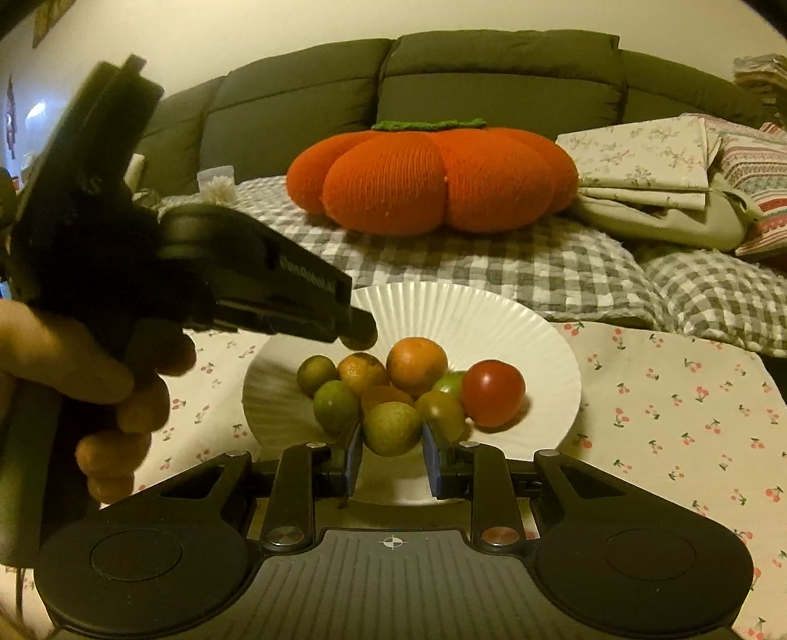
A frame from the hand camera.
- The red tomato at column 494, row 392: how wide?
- About 0.037 metres
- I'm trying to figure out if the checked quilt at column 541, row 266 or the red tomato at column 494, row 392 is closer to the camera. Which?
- The red tomato
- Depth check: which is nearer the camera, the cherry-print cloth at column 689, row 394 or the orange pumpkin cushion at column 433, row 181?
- The cherry-print cloth
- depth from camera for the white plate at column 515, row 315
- About 0.273 metres
